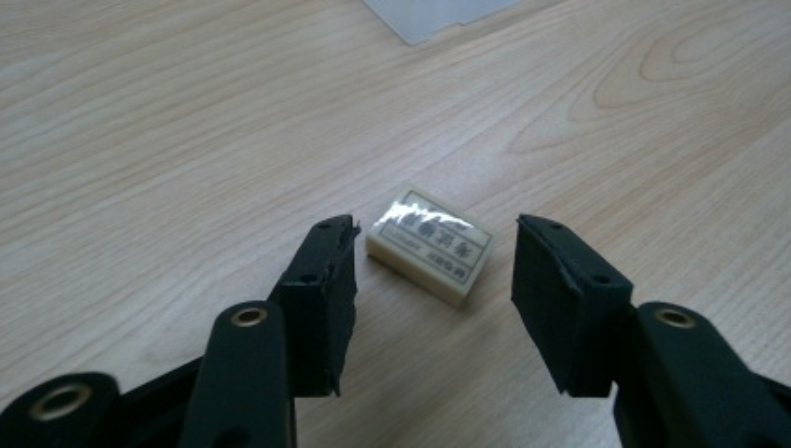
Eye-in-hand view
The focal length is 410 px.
Measure the width of the small cream eraser @ (x=430, y=245) from the image. (in inches) Number only.

1.2

What is the depth value of the small cream eraser @ (x=430, y=245)? (in inches) Number only.

4.5

